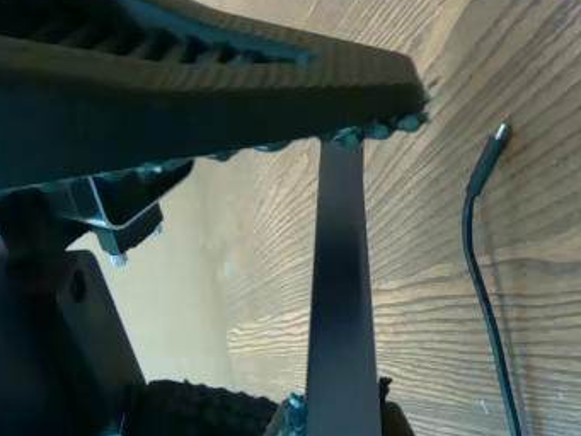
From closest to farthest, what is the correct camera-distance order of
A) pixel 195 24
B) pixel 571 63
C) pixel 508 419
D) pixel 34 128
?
pixel 34 128, pixel 195 24, pixel 571 63, pixel 508 419

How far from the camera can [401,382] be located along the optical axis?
34.0cm

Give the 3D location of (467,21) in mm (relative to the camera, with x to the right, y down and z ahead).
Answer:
(81, -90, 244)

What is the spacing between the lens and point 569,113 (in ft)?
0.634

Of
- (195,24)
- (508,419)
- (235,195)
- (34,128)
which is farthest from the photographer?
(235,195)

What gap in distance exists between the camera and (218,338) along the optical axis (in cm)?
91.7

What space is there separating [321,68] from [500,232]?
0.187 m

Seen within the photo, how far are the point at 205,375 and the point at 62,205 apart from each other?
788mm

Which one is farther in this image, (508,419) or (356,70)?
(508,419)

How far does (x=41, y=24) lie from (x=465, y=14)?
0.204m

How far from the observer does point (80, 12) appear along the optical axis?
92mm

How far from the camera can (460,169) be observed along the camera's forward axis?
10.23 inches

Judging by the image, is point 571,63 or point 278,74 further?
point 571,63

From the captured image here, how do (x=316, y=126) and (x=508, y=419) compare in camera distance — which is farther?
(x=508, y=419)

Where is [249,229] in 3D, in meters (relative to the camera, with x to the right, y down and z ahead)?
(-0.045, 0.013, 0.653)

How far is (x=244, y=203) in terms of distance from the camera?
26.19 inches

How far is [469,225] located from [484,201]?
0.043 ft

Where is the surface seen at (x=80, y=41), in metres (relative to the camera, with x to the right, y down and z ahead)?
(-0.031, -0.026, 0.087)

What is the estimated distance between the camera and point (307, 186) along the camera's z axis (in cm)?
46.0

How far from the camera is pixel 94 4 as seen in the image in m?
0.090

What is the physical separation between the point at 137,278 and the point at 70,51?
2.855 ft

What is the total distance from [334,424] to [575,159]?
0.550ft

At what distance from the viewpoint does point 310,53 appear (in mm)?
80
